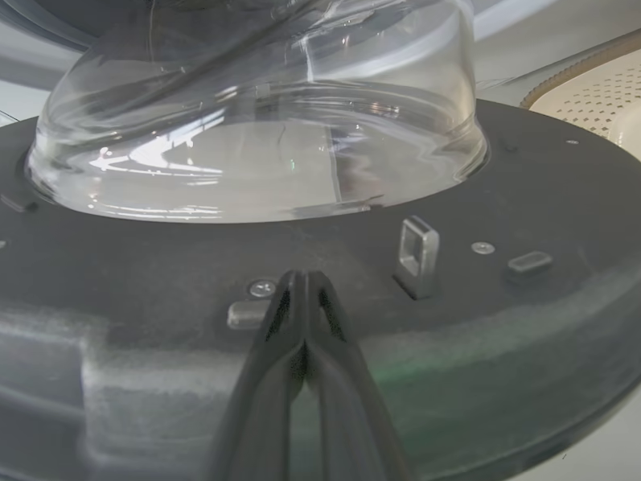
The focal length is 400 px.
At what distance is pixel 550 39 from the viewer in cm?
38.0

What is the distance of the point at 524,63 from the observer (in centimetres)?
43.7

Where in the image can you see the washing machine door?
(18, 320)

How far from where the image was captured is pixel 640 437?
48.4 centimetres

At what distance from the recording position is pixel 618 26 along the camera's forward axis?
1.134 feet

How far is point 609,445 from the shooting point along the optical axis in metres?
0.519
